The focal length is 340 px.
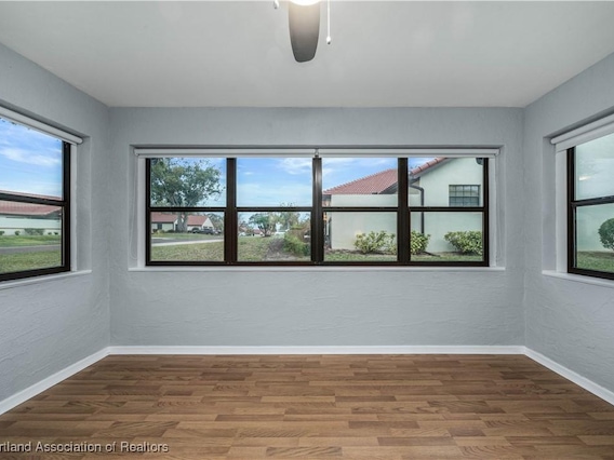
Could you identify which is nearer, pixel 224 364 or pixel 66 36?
pixel 66 36

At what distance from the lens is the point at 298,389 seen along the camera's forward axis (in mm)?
2734

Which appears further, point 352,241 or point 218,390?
point 352,241

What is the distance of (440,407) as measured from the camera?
2424 mm

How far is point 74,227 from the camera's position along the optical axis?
3.25m

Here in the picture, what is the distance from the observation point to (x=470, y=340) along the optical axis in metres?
3.45

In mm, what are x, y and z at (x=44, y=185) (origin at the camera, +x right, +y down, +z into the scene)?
(-2273, -390, 3015)

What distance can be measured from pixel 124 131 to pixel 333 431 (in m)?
3.40

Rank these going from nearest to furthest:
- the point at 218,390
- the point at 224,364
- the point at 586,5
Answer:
1. the point at 586,5
2. the point at 218,390
3. the point at 224,364

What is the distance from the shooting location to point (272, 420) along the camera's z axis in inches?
90.8

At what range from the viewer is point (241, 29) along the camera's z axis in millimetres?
2165

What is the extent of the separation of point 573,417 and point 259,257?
295cm

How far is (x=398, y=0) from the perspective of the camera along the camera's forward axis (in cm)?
186

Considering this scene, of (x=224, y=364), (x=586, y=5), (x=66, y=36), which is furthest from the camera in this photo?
(x=224, y=364)

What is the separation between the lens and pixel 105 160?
3.51 m

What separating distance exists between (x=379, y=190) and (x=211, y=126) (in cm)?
191

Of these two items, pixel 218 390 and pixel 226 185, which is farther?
pixel 226 185

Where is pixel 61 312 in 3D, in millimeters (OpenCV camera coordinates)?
(-2094, 706, 2956)

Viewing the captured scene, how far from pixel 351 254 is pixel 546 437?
2.18m

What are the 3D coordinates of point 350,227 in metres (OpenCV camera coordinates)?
(0.49, -0.03, 3.72)

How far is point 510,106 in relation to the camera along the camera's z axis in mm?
3395

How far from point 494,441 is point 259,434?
146cm

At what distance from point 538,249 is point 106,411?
12.9 feet
